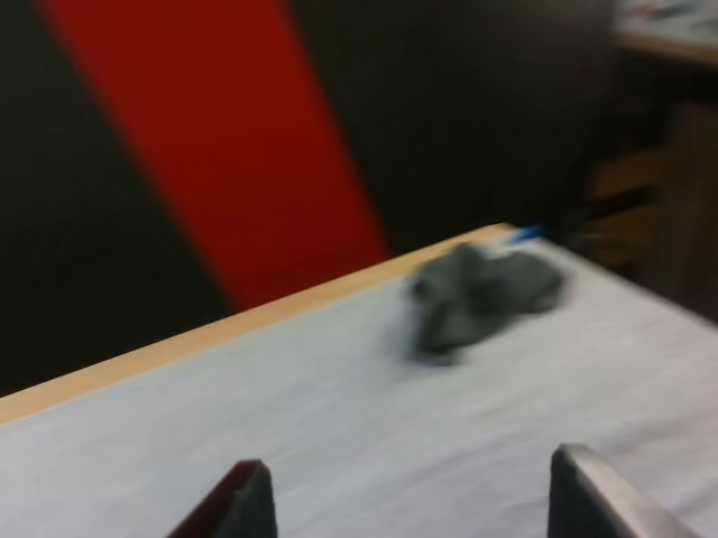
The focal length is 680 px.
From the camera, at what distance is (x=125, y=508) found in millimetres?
551

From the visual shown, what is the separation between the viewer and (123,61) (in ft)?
2.783

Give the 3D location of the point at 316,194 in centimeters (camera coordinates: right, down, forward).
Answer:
(-9.2, -14.0, 110.4)

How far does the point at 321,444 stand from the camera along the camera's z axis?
60.4 cm

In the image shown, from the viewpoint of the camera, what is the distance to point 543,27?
45.30 inches

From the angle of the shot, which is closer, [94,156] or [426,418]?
[426,418]

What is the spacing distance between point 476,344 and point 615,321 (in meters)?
0.159

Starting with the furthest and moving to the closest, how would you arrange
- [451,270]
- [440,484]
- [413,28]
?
[413,28], [451,270], [440,484]

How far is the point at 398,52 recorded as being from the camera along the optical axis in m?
1.042

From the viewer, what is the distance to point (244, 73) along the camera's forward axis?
3.075ft

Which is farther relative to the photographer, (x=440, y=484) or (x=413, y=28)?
(x=413, y=28)

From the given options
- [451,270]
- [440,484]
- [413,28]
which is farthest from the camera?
[413,28]

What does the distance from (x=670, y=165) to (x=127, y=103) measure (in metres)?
1.063

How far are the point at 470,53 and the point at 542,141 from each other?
272 millimetres

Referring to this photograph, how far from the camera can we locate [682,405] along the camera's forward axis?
2.019ft

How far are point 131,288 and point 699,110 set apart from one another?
1.041 m

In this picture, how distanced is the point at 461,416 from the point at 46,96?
0.617 metres

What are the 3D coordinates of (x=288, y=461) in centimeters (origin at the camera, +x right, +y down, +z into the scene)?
(-7.3, 15.5, 58.7)

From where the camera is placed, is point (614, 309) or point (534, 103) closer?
point (614, 309)

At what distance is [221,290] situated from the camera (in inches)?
43.27

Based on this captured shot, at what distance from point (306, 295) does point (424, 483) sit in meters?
0.335

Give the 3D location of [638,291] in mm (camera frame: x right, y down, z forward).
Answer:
(308, 13, 799)

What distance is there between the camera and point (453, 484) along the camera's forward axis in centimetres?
55.4
